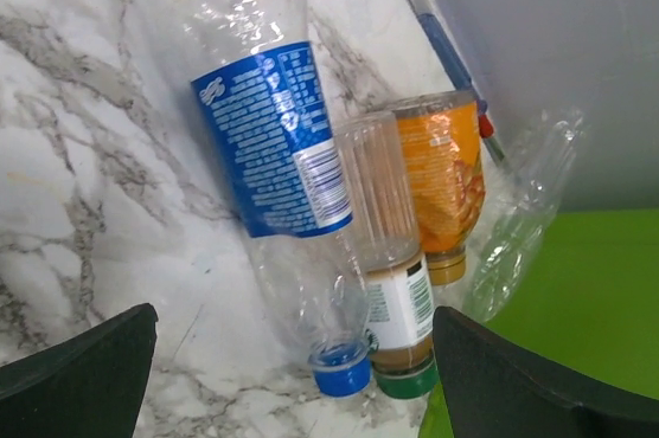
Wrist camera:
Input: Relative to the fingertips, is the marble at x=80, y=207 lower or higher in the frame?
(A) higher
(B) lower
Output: (A)
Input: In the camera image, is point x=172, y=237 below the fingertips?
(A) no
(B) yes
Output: (A)
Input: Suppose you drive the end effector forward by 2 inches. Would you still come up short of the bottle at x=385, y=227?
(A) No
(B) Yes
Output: (B)
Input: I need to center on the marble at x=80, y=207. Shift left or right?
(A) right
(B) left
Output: (B)
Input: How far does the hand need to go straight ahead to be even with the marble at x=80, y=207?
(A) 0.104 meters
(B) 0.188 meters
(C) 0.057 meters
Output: (C)
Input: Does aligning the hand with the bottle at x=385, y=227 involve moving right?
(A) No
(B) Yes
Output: (B)
